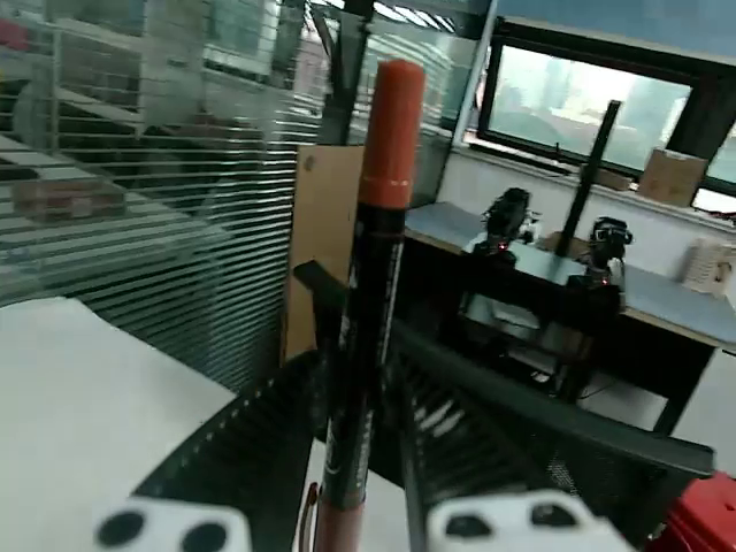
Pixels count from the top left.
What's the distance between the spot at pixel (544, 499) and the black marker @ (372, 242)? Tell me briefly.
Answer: approx 0.065 meters
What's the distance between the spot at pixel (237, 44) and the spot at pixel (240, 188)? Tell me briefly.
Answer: approx 0.268 meters
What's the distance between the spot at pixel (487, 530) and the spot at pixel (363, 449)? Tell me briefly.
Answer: approx 0.066 meters
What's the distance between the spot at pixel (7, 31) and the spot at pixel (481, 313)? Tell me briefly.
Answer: approx 1.037 meters
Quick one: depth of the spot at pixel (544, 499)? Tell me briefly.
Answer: Maybe 0.080 meters.
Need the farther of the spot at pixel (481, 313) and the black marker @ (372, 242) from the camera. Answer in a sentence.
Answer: I think the spot at pixel (481, 313).
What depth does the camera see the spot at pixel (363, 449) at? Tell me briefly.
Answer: 0.138 meters.
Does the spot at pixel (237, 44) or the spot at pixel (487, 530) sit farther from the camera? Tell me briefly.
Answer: The spot at pixel (237, 44), I'd say.
